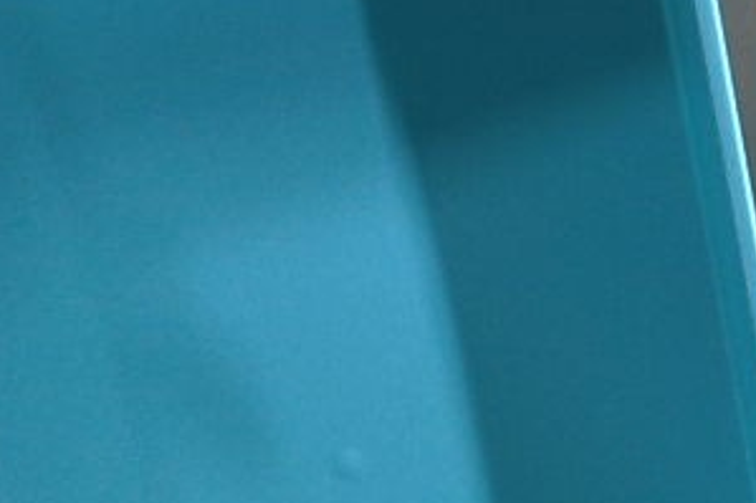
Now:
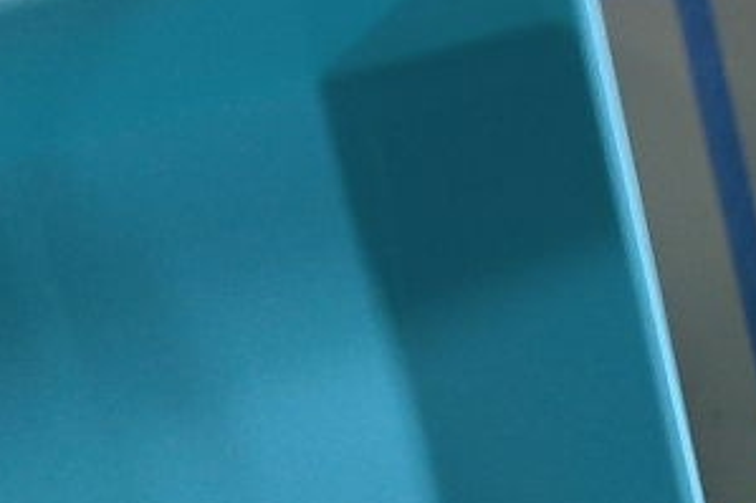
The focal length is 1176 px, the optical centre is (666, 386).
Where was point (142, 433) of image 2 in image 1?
[135, 270]
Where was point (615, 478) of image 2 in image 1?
[653, 332]
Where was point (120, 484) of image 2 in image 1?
[109, 325]
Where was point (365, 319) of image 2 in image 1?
[383, 150]
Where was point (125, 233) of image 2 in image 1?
[117, 46]
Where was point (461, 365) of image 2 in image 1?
[488, 203]
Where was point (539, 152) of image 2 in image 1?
out of view
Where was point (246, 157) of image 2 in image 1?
out of view
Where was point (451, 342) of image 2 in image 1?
[477, 178]
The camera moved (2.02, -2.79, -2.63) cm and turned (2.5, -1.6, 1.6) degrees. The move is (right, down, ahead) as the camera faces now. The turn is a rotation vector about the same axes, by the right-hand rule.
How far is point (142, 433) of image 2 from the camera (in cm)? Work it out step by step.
Match in image 1: (135, 270)
Lens distortion: small
Without the rotation = (135, 270) rotated by (-2.5, 1.6, -1.6) degrees = (173, 337)
Parallax in y = 337 - 433 = -96 px
Pixels from centre = 337 - 386 = -49 px
Depth = (focal length * move down - pixels from centre * move ahead) / parallax = (1176 * (-2.79) - (-49) * (-2.63)) / (-96) = (-3281.04 - 128.87) / (-96) = -3409.91 / (-96) = 35.5 cm
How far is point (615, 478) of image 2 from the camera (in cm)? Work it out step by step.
Match in image 1: (653, 332)
Lens distortion: small
Without the rotation = (653, 332) rotated by (-2.5, 1.6, -1.6) degrees = (685, 383)
Parallax in y = 383 - 478 = -95 px
Pixels from centre = 383 - 386 = -3 px
Depth = (focal length * move down - pixels from centre * move ahead) / parallax = (1176 * (-2.79) - (-3) * (-2.63)) / (-95) = (-3281.04 - 7.89) / (-95) = -3288.93 / (-95) = 34.6 cm
